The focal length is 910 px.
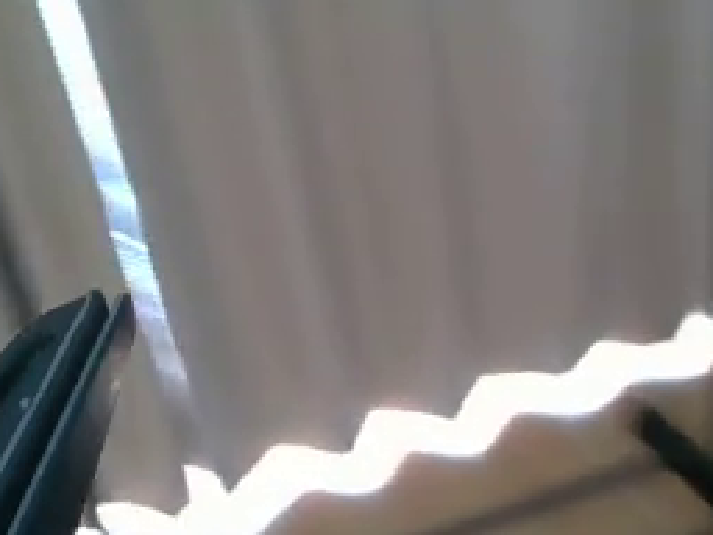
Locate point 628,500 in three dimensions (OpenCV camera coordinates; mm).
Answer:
(365, 310, 1194)

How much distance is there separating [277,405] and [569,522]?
0.43 metres

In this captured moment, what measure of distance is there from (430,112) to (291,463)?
54.1 centimetres

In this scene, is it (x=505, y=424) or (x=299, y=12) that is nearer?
(x=299, y=12)

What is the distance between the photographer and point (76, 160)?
1.08m

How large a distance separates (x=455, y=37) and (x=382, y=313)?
0.38 m

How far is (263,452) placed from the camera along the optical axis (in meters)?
1.32

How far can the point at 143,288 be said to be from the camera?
1161mm

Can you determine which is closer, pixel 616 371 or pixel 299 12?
pixel 299 12

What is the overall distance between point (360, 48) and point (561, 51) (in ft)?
0.88

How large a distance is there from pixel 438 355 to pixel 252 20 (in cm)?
53.6

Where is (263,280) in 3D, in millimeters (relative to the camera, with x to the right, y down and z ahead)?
(-120, 17, 1216)

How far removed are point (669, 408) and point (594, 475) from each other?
0.630ft

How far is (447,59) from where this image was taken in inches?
46.02

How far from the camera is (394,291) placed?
4.192ft

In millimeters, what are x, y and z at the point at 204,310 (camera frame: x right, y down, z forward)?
(-196, 56, 1207)

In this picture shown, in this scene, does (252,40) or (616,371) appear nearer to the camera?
(252,40)

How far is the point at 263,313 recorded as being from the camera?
48.65 inches

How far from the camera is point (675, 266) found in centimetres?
140.2

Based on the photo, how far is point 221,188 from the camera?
115.5cm

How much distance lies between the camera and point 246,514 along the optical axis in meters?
1.28
